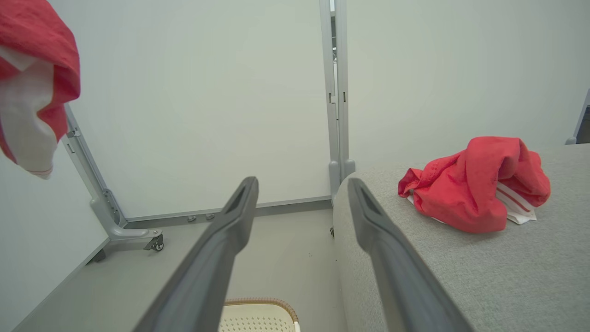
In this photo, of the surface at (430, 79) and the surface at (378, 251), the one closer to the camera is the surface at (378, 251).
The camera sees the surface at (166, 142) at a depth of 87.1 centimeters.
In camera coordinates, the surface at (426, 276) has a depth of 6.0 centimeters.
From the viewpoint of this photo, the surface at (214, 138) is 87.0 centimeters away.
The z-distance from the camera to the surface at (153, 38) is 72.5 centimeters.
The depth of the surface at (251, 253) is 82.0 centimeters.
